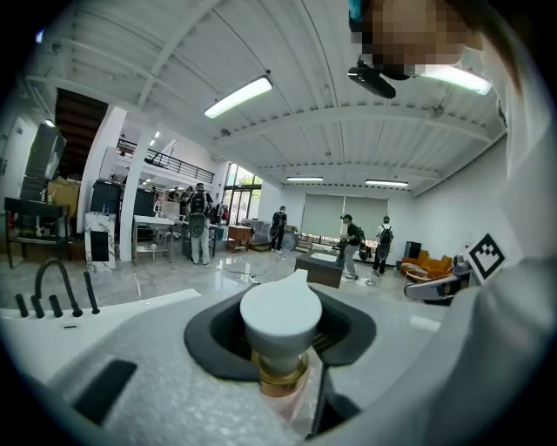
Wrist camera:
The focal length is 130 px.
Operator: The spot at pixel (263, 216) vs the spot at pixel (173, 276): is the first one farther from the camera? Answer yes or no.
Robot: yes
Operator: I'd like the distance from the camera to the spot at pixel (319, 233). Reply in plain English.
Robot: It's 17.4 feet away.
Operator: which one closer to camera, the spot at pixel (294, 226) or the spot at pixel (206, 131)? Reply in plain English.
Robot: The spot at pixel (206, 131) sits closer.
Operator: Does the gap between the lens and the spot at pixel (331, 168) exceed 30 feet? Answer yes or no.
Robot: no
